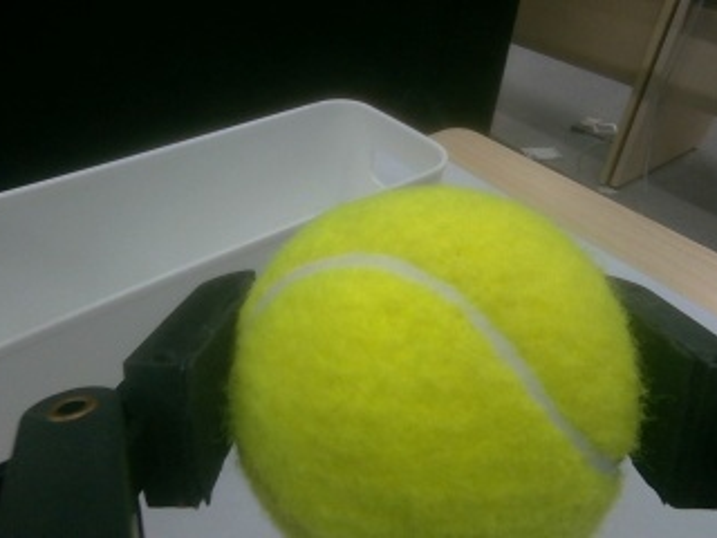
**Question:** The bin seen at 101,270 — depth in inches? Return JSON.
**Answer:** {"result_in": 9.9}

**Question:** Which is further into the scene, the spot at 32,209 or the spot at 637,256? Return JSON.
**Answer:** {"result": "spot at 637,256"}

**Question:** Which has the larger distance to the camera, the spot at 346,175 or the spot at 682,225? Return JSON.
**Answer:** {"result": "spot at 682,225"}

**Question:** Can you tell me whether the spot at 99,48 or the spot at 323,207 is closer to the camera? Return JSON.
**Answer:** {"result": "spot at 323,207"}

